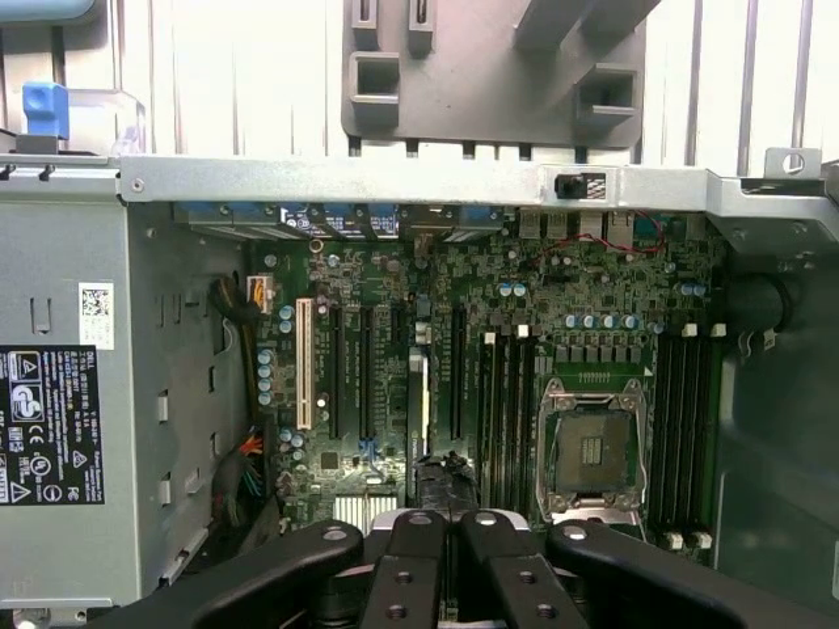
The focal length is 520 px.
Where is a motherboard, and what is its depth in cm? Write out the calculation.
Position in the image: (543, 357)
Endpoints: (258, 366), (714, 382)
Span in the image = sqrt((714 - 258)^2 + (382 - 366)^2) = 456 px
Physical span: about 31.3 cm
Distance from the camera = focal length * physical span / span in the image = 520 * 31.3 / 456 = 35.7 cm
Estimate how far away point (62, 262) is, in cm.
19.5
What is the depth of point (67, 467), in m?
0.202
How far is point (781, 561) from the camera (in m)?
0.302
